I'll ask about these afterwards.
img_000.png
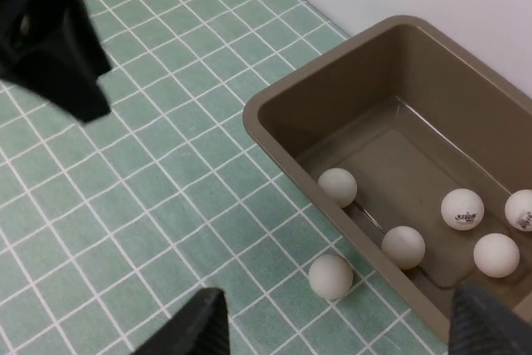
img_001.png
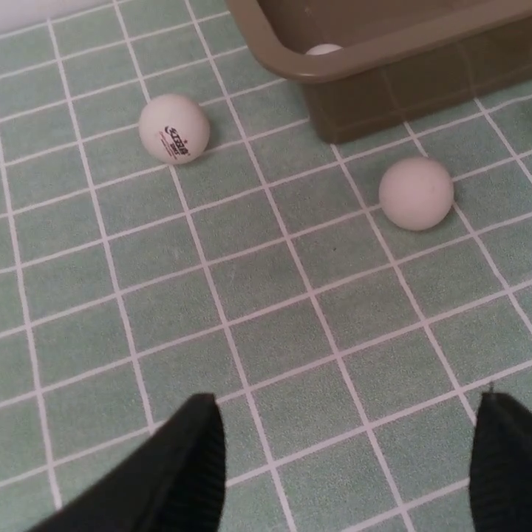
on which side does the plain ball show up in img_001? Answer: Right
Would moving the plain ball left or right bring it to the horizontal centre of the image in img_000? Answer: Left
